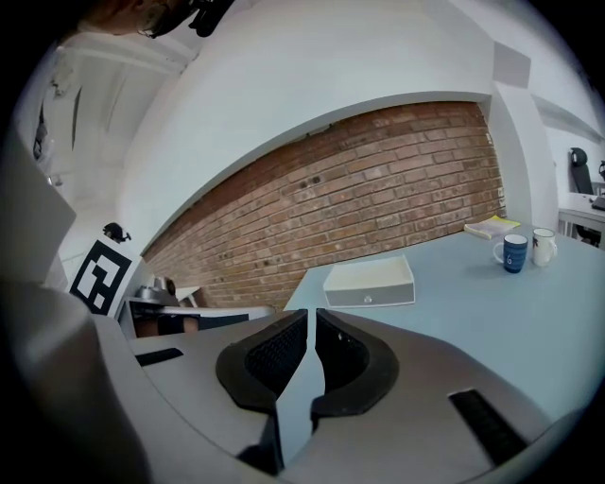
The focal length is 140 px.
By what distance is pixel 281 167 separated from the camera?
692mm

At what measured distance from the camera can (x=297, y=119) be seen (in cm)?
48.7

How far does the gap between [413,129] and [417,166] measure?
182 millimetres

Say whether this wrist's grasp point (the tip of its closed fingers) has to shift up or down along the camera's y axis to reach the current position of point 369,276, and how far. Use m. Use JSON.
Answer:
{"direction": "down", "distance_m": 0.048}

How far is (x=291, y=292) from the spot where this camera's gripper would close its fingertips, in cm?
81.4

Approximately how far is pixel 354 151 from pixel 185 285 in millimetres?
1994

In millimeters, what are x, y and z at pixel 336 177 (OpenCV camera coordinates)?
(138, -298, 631)

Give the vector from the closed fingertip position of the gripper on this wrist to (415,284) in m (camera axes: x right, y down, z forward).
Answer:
(0.334, 0.078, 0.252)

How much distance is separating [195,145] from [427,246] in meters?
1.39

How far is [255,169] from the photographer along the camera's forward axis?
2.404 ft

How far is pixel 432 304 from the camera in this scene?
0.862ft

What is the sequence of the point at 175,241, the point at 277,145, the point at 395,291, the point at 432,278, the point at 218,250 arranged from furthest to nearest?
the point at 175,241, the point at 218,250, the point at 277,145, the point at 432,278, the point at 395,291

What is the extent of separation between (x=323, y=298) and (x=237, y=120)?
2.966 feet

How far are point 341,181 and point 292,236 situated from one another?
380 mm

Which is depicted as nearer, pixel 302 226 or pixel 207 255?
pixel 302 226

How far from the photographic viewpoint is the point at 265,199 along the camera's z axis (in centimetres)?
76.3

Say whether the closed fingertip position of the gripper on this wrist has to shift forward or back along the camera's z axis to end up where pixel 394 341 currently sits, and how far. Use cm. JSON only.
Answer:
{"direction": "back", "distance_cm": 5.2}

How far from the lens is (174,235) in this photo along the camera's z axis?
1.16m

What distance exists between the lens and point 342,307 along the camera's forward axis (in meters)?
0.39

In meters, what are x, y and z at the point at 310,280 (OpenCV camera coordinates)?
(0.018, 0.182, 0.640)

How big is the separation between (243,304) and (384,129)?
1452 mm

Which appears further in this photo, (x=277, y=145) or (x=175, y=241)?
(x=175, y=241)

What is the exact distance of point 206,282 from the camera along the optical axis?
1.14m

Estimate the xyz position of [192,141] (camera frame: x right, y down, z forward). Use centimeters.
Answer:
(-73.2, -63.7, 65.6)

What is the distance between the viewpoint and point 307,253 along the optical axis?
77.0 centimetres

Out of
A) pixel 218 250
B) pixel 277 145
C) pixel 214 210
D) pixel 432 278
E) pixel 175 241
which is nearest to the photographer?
pixel 432 278

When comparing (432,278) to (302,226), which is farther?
(302,226)
